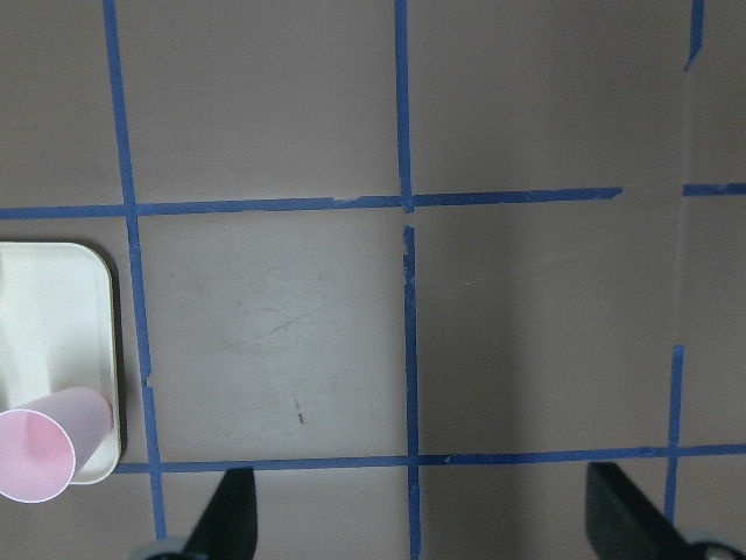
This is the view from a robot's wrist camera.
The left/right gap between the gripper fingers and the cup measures 0.30 m left.
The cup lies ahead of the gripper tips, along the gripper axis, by 0.30 m.
